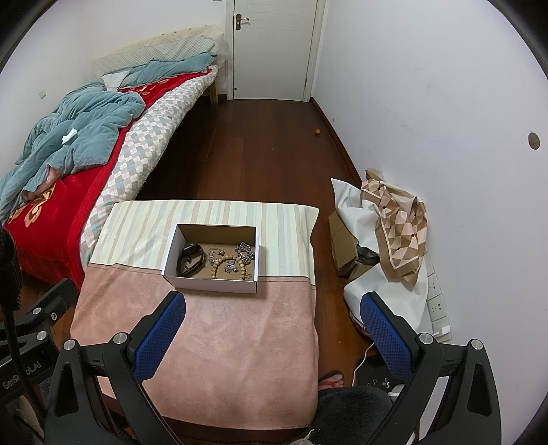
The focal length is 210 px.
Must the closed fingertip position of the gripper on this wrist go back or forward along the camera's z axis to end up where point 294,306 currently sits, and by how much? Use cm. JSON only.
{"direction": "forward", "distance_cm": 28.1}

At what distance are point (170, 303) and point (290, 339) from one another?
342mm

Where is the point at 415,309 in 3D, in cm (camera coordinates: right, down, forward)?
(54.2, 29.2, 62.7)

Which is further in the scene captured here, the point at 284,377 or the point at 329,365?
the point at 329,365

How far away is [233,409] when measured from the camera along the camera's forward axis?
0.924 feet

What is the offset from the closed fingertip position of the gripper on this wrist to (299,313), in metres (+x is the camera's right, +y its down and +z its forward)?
(0.052, 0.127, 0.273)

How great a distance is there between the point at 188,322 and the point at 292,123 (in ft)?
6.052

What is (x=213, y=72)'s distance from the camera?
1374 millimetres

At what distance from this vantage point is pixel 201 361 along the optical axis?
1.086 feet

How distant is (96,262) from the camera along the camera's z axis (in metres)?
0.412

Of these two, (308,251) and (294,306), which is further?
(308,251)

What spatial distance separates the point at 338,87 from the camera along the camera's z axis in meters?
1.333

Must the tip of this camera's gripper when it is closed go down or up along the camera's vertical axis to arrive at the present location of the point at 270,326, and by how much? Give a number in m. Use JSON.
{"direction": "down", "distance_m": 0.147}

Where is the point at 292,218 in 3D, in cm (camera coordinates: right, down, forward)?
(5.0, -3.7, 54.0)

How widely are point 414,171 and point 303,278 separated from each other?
0.691 m

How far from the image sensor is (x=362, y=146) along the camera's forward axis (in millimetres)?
1150

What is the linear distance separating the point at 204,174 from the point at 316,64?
1.740 m

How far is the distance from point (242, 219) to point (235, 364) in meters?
0.335

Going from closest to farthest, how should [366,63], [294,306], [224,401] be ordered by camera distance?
1. [224,401]
2. [294,306]
3. [366,63]

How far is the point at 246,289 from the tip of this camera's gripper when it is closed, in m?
0.285

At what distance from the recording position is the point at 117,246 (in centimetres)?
44.8

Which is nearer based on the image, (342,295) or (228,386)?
(228,386)

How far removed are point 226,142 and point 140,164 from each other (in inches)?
37.89

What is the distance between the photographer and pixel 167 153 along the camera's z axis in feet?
4.528

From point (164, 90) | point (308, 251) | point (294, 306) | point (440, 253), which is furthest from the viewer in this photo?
point (164, 90)

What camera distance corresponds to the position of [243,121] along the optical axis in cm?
170.5

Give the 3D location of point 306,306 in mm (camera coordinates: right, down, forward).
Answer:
(70, 152, 413)
